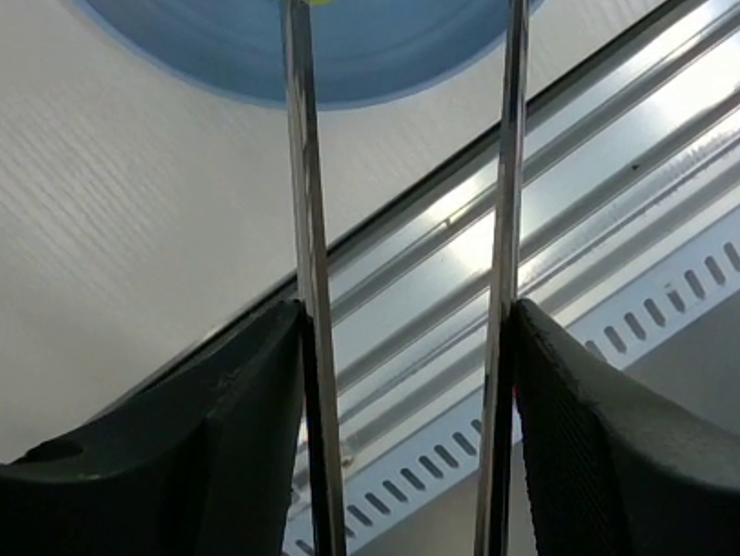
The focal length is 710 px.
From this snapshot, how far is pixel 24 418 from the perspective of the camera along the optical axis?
0.326m

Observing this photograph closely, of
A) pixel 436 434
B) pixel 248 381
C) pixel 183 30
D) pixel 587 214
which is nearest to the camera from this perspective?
pixel 248 381

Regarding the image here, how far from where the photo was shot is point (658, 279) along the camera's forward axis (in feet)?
1.064

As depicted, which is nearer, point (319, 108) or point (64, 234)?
point (319, 108)

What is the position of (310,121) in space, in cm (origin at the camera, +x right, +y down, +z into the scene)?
(-2.3, -6.1, 27.4)

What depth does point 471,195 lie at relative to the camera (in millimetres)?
299

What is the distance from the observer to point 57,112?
0.267 meters

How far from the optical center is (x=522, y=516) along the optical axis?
38.0 cm

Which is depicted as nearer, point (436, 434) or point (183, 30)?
point (183, 30)

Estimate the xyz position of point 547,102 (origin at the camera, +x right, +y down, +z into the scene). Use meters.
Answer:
(0.073, -0.072, 0.284)

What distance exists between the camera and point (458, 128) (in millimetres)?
284

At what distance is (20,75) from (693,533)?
272 mm

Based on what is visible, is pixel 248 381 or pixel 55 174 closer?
pixel 248 381

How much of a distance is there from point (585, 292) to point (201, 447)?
10.64 inches

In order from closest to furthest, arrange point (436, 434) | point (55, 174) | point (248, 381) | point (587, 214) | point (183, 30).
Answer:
point (248, 381) < point (183, 30) < point (55, 174) < point (587, 214) < point (436, 434)

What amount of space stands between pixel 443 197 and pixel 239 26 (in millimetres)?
107

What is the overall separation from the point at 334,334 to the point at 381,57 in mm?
125

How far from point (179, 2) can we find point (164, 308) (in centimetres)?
12.8

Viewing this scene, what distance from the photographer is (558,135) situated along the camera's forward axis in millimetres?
290

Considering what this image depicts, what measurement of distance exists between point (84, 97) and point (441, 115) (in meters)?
0.136

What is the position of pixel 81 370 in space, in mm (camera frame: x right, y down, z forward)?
(-126, 40, 318)

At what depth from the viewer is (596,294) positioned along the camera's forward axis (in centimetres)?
32.5

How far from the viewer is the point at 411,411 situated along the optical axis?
0.342 metres
